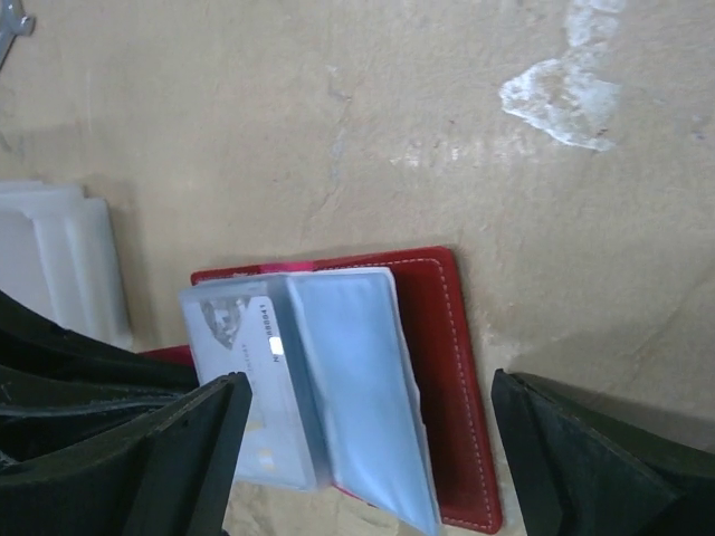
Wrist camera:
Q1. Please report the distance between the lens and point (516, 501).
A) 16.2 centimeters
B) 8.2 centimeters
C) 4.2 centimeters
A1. A) 16.2 centimeters

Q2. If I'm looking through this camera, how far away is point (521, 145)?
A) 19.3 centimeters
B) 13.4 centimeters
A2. B) 13.4 centimeters

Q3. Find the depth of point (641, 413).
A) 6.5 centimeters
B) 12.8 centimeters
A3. B) 12.8 centimeters

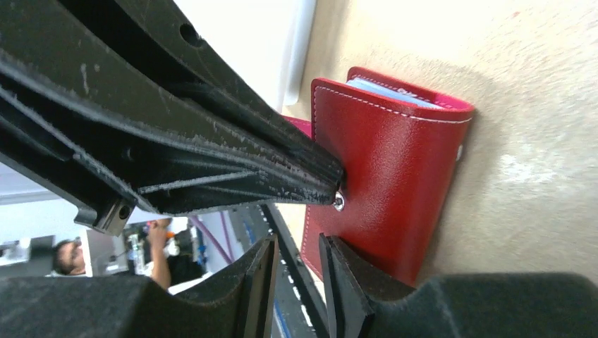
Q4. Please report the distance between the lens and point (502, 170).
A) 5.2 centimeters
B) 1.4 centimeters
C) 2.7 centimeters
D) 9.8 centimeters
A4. D) 9.8 centimeters

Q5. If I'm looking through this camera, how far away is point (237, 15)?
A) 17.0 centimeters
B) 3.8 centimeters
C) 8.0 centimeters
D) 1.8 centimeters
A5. A) 17.0 centimeters

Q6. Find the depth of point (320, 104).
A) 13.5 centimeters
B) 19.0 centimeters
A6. A) 13.5 centimeters

